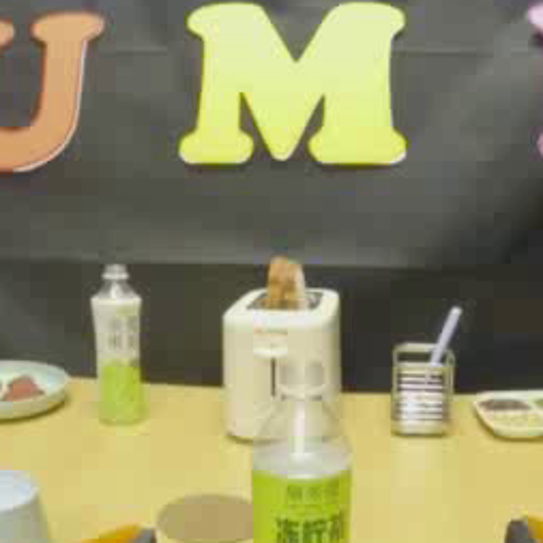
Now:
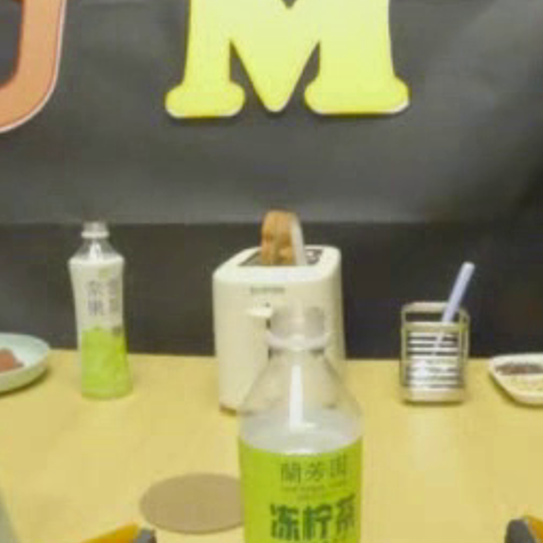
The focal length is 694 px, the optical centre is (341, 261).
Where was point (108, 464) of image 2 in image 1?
[127, 484]
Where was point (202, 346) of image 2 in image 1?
[211, 379]
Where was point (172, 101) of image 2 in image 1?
[185, 148]
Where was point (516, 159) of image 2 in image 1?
[505, 209]
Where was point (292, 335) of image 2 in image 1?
[299, 385]
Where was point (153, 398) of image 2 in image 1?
[165, 424]
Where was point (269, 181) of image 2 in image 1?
[274, 225]
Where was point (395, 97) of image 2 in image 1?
[394, 149]
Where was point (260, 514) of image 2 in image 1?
[267, 527]
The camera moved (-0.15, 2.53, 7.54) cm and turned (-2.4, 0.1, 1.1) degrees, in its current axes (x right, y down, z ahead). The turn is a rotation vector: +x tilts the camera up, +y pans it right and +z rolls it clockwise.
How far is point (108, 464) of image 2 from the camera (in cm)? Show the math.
Match in image 1: (127, 484)
Lens distortion: too large to triangulate
Estimated depth ~ 55.4 cm
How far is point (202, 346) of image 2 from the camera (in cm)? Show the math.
Match in image 1: (211, 379)
Lens distortion: too large to triangulate
Estimated depth ~ 98.5 cm
